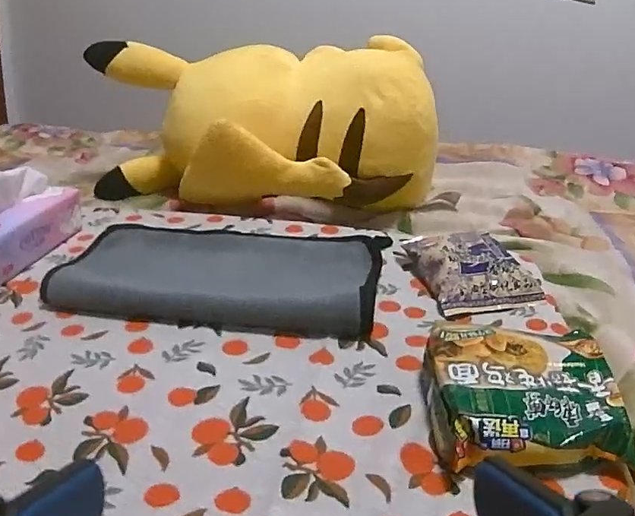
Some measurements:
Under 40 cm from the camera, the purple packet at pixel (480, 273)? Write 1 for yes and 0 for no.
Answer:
0
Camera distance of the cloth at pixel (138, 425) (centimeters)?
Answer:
34.9 cm
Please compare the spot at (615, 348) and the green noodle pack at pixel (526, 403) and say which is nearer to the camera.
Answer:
The green noodle pack at pixel (526, 403)
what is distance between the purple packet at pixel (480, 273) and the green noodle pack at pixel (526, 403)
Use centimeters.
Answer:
21.1 cm
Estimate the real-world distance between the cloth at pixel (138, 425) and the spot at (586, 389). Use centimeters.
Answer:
30.9 cm
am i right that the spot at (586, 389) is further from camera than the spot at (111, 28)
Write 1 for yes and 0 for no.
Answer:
0
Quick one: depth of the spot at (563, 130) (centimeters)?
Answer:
168.7 cm
